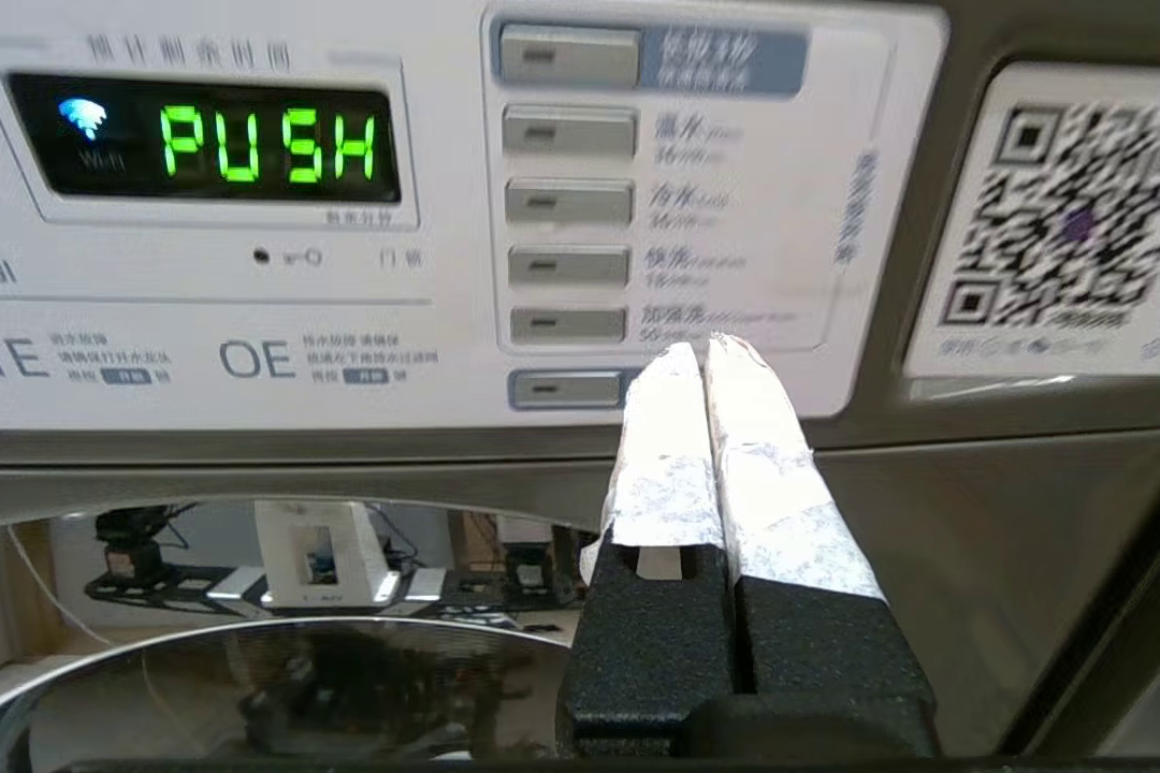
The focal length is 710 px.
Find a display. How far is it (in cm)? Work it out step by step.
Location: (132, 137)
Edges: (26, 132), (393, 150)
Size in the image = √((393 − 26)² + (150 − 132)²) = 367 px
Physical size ≈ 7.5 cm
Depth = focal length × physical size / size in the image = 710 × 7.5 / 367 = 14.5 cm
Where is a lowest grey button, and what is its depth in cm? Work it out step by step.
Location: (552, 55)
Edges: (500, 52), (638, 58)
Size in the image = √((638 − 500)² + (58 − 52)²) = 138 px
Physical size ≈ 2.9 cm
Depth = focal length × physical size / size in the image = 710 × 2.9 / 138 = 14.9 cm
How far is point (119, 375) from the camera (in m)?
0.18
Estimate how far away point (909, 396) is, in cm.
22.3
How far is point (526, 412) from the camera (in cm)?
20.0
